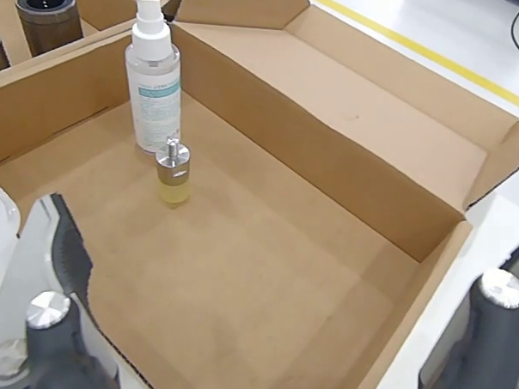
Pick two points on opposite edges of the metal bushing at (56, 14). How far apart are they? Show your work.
Physical size ≈ 5.0 cm
Endpoints: (22, 26), (76, 8)
Size in the image = √((76 - 22)² + (26 - 8)²) = 57 px
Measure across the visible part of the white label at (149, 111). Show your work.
Physical size ≈ 3.8 cm
Endpoints: (132, 114), (179, 108)
Size in the image = √((179 - 132)² + (114 - 108)²) = 47 px
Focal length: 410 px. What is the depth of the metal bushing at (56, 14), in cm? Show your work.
Depth = focal length × physical size / size in the image = 410 × 5.0 / 57 = 36.0 cm
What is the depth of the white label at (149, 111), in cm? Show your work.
Depth = focal length × physical size / size in the image = 410 × 3.8 / 47 = 33.1 cm
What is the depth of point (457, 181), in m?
0.350
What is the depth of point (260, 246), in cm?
32.9
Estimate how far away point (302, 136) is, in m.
0.362
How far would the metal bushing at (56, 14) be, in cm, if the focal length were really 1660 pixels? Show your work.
Depth = focal length × physical size / size in the image = 1660 × 5.0 / 57 = 145.6 cm
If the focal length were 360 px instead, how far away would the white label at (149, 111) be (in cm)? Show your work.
Depth = focal length × physical size / size in the image = 360 × 3.8 / 47 = 29.1 cm
